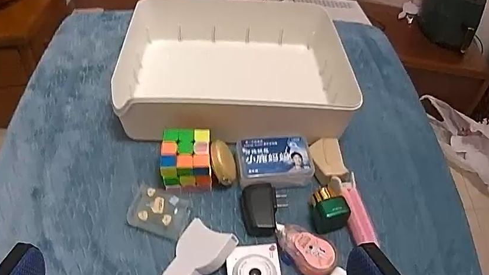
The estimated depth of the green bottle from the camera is 35.7 cm.
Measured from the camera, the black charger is 37.5 cm away.
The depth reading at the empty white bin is 39.6 cm.
